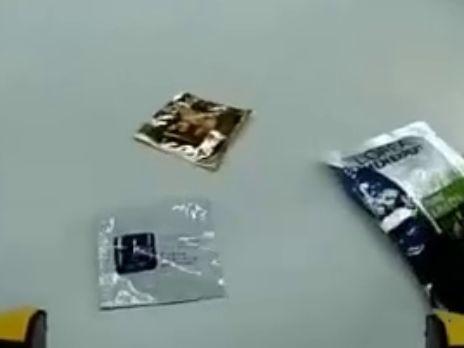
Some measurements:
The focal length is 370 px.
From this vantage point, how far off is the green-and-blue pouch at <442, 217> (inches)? It's 8.4 inches away.
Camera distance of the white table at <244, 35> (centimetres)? Close to 37.7 centimetres.
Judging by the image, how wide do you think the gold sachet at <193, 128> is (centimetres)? Best guess: 6.2 centimetres.
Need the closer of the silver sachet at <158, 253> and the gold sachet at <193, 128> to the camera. The silver sachet, I think.
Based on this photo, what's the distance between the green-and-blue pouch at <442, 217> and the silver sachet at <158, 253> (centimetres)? roughly 18.2 centimetres
